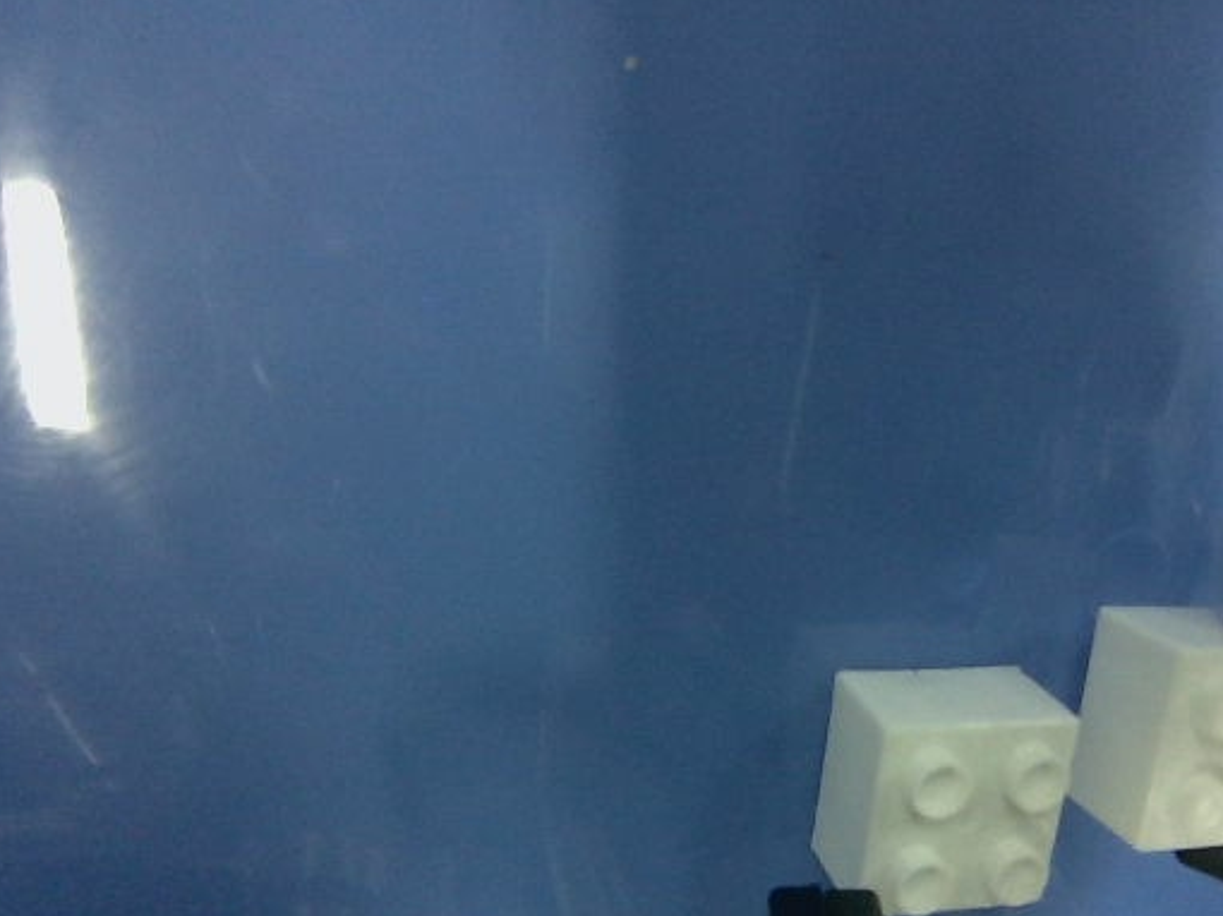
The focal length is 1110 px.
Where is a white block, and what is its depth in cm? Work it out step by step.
Pixel: (946, 782)
Endpoints: (926, 912), (961, 670)
Size in the image = sqrt((961 - 926)^2 + (912 - 670)^2) = 245 px
Real size ≈ 3.7 cm
Distance = focal length * real size / size in the image = 1110 * 3.7 / 245 = 16.8 cm
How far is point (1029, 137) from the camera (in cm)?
15.5
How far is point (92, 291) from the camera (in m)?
0.129
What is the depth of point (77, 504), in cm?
13.5
